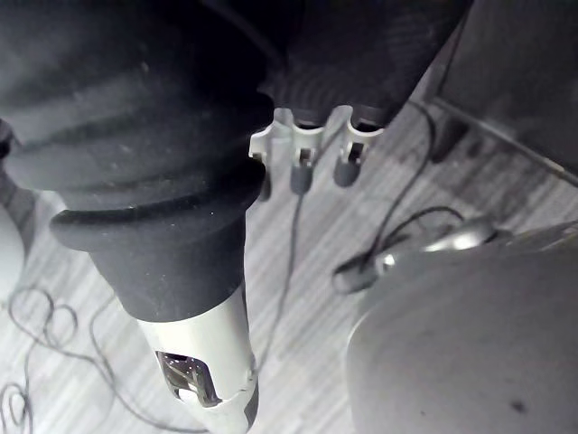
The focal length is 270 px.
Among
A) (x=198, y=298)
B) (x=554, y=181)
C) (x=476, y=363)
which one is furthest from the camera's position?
(x=554, y=181)

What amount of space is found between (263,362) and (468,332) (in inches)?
23.38

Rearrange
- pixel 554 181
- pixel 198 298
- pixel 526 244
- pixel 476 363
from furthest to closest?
pixel 554 181
pixel 526 244
pixel 476 363
pixel 198 298

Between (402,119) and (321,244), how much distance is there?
32.5 centimetres

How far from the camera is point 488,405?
0.114 m

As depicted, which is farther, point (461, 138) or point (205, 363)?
point (461, 138)

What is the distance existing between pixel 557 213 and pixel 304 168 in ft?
1.856

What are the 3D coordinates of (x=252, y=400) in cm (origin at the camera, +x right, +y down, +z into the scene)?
(-1.1, 6.5, 10.4)

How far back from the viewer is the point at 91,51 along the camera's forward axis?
3.7cm

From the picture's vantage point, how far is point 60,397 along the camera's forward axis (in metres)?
0.785

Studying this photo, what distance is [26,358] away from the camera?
818 mm

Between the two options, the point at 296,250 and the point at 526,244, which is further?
the point at 296,250

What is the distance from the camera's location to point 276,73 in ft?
0.228

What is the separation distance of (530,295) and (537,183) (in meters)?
0.542

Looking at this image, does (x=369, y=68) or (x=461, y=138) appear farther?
(x=461, y=138)

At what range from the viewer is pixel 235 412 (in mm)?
97

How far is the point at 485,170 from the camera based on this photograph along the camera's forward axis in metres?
0.549

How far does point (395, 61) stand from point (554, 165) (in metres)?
0.656

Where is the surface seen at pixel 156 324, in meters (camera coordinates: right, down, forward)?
(-0.033, 0.026, 0.073)

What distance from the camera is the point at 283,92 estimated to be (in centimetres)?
8.0

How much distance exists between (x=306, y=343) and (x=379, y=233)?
0.296 meters

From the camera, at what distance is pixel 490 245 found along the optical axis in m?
0.188

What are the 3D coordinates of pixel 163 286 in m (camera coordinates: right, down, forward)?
(-0.028, 0.014, 0.066)
